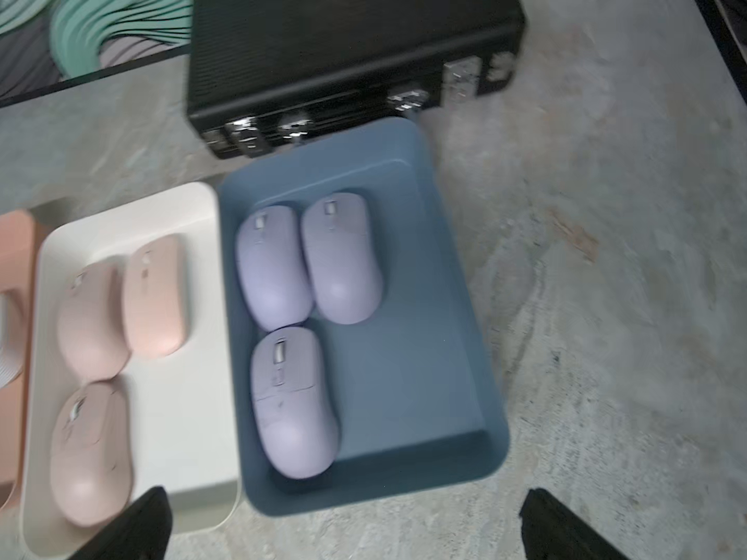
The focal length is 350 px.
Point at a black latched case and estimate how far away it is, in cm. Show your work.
Position in the image: (299, 68)
Endpoints: (188, 78), (510, 78)
Apparent size = 510 − 188 = 322 px
Real size ≈ 29.7 cm
Distance = focal length × real size / apparent size = 350 × 29.7 / 322 = 32.3 cm
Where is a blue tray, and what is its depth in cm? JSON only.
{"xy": [413, 396], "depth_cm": 27.9}
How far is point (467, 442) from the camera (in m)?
0.26
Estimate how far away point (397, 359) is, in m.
0.29
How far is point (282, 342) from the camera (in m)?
0.28
